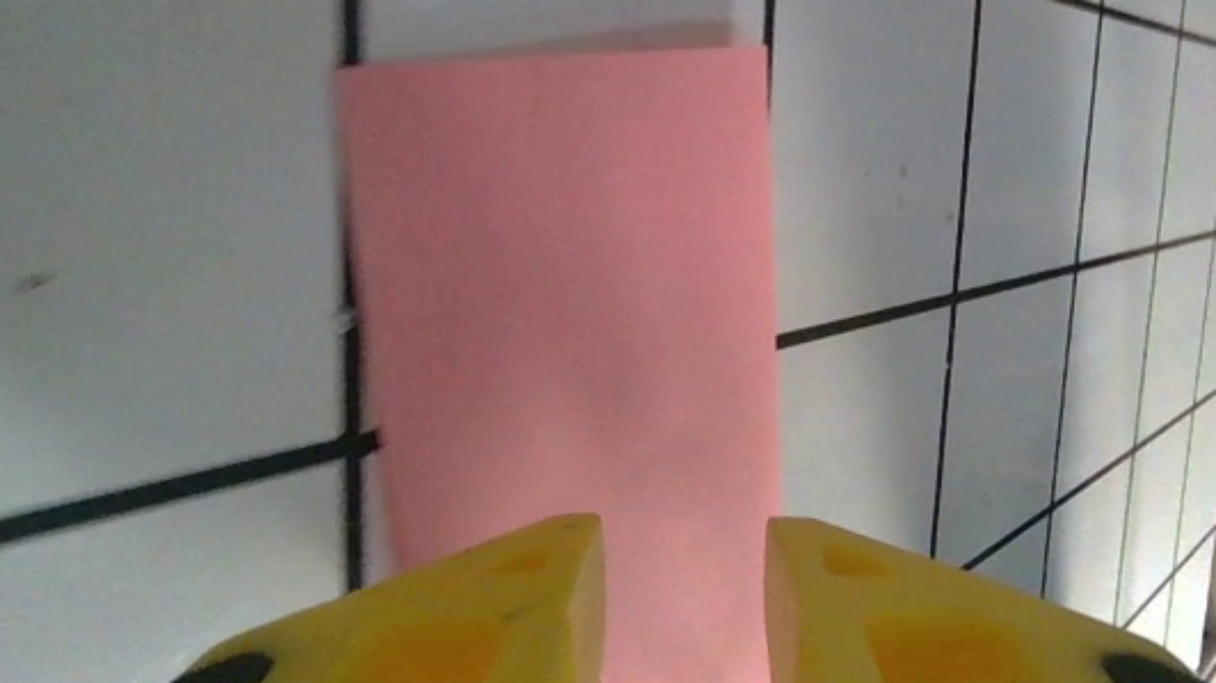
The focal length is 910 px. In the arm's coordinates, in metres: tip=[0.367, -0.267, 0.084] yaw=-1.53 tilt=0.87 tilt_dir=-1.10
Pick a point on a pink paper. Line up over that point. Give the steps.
Pink paper: pixel (563, 213)
Spot straight below the gripper: (344, 401)
Gap right in the image ≈ 0.044 m
Gap up in the image ≈ 0.026 m
Image right, in the arm's axes = (cos(yaw), sin(yaw)) = (cos(-1.53), sin(-1.53)) = (0.041, -0.999)
Image up, in the arm's axes = (-sin(yaw), cos(yaw)) = (0.999, 0.041)
Move = gap right × image right + gap up × image up = 0.044 × (0.041, -0.999) + 0.026 × (0.999, 0.041) = (0.028, -0.043) m
Target = tip + move = (0.367, -0.267) + (0.028, -0.043) = (0.395, -0.310) m
Distance to move = √(0.028² + (-0.043)²) = 0.051 m
Lined up already (within 0.02 m)? 0.051 ≥ 0.02, so no
